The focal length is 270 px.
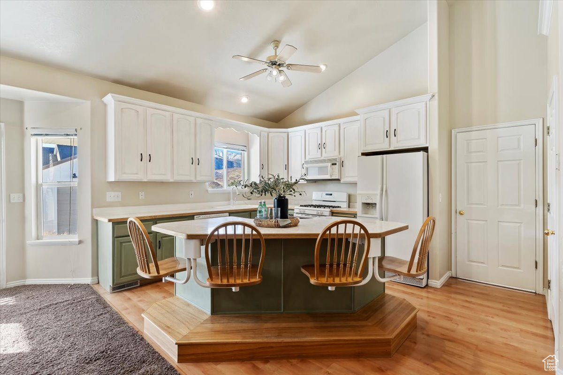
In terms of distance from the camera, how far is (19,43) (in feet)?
9.39

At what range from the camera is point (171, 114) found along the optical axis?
400 cm

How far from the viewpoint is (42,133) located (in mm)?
3475

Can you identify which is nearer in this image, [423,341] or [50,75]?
[423,341]

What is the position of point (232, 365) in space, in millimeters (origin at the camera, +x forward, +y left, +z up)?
(1935, 350, -1263)

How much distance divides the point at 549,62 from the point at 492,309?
8.39ft

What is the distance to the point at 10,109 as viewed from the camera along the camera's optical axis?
337cm

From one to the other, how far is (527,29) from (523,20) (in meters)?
0.12

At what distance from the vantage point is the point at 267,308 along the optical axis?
2309 mm

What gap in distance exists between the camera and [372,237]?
6.60 feet

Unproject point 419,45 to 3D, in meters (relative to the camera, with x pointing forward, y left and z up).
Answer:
(4.05, -2.05, 2.11)

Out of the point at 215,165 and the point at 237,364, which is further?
the point at 215,165

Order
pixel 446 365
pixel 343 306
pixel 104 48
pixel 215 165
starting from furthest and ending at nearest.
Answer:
pixel 215 165 > pixel 104 48 > pixel 343 306 > pixel 446 365

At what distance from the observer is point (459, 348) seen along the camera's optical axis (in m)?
2.13

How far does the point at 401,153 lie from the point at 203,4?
3.03 m

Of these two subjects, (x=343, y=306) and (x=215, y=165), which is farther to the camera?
(x=215, y=165)

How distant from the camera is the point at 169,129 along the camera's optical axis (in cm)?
397

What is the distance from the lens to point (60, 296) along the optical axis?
3131 millimetres

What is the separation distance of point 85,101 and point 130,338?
2.94m

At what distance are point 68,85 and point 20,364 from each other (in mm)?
2997

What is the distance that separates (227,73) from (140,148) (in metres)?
1.66

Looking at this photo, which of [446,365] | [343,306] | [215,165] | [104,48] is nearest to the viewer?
[446,365]

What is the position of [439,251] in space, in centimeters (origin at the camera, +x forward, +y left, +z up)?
(349, -202, -82)
